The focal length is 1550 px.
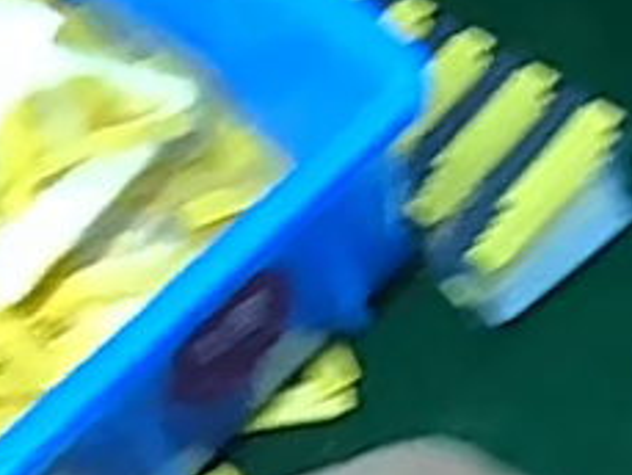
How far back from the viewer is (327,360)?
12.03 inches

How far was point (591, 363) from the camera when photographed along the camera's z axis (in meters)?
0.296

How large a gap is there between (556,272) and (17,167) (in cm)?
10.7

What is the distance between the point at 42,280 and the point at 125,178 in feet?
0.081

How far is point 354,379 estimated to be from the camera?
303 mm

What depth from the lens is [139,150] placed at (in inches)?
11.90

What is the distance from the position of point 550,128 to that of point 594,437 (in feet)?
0.220

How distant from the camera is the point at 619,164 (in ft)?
1.020

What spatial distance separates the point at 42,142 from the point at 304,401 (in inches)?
2.90

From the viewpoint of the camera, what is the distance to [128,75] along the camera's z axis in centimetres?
30.8

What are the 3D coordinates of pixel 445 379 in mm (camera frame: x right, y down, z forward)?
(25, 28, 299)

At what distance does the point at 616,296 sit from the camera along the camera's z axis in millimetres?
302

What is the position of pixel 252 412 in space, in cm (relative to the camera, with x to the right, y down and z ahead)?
(-1.2, 3.4, 30.3)

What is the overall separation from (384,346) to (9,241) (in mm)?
74

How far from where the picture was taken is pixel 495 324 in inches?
11.88

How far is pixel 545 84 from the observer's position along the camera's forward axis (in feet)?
1.052

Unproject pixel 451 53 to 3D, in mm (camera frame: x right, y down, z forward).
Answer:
(29, -39, 326)
